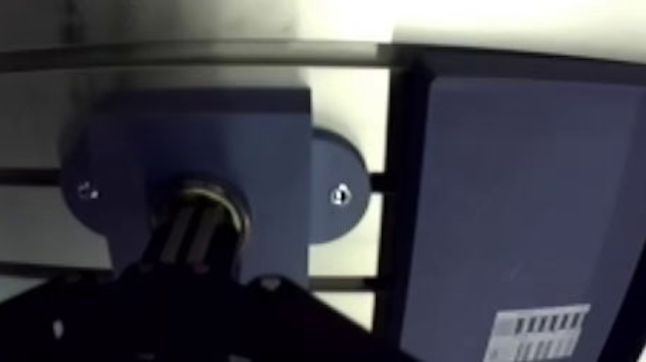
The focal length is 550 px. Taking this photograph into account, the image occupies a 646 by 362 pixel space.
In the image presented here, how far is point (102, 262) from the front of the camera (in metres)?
0.223

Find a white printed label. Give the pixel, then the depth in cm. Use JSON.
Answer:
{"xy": [536, 334], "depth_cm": 24.5}

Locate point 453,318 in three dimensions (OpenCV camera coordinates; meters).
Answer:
(0.059, 0.061, 0.236)

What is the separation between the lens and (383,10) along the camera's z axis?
0.178 m

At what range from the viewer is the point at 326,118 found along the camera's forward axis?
19.6cm

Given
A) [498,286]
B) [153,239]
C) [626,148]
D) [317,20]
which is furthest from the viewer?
[498,286]

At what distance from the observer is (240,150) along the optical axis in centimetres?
17.4

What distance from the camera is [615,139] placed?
197mm

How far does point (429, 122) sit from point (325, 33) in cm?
4.8

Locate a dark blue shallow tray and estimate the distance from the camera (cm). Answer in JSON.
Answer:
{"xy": [538, 179], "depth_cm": 20.5}

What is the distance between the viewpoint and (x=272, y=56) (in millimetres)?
189

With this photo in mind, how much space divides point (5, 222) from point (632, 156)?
27.1 centimetres

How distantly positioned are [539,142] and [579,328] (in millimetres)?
110

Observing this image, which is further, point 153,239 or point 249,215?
point 249,215

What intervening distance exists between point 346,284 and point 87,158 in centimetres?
12.2

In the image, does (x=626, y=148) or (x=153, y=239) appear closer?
(x=153, y=239)

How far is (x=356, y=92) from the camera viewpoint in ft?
0.629

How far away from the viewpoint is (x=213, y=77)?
187 millimetres

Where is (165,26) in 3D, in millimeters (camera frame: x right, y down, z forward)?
(-54, -53, 177)
